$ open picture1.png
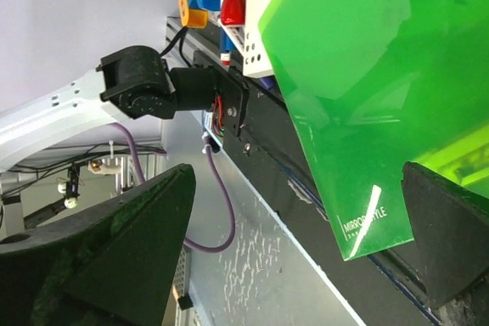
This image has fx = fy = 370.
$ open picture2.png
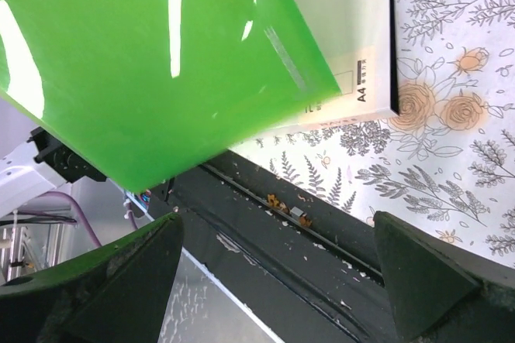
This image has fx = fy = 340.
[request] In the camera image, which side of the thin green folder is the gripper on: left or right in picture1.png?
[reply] Left.
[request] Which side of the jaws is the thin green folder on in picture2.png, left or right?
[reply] Left.
